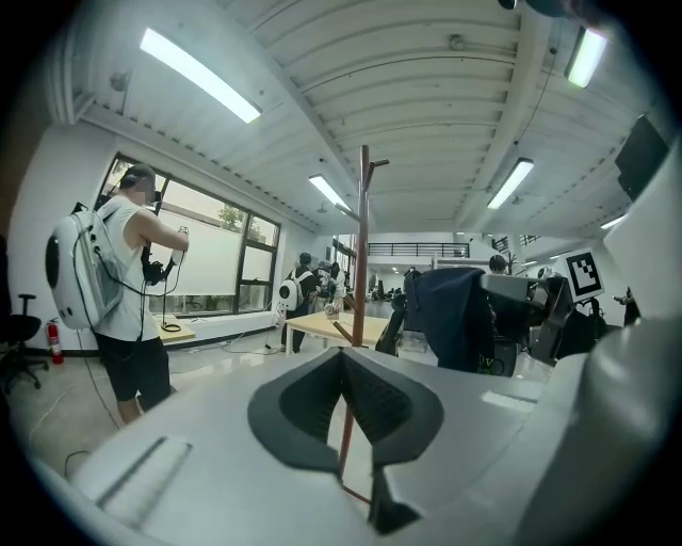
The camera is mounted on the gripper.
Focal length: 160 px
Is the separation between the spot at column 245, row 347 and the camera under 1m? Return a boolean.
False
Which is closer to where the photo was taken from, the spot at column 358, row 144 or the spot at column 389, row 207?
The spot at column 358, row 144 is nearer.
Say whether the spot at column 210, row 355 sits closer to the lens than the spot at column 306, row 243 does. Return a boolean.
True
How far does the camera sit from the spot at column 379, row 192 in m?
It's 2.66m away.
distance from camera to the spot at column 242, row 337 in m?
Depth: 2.78m.
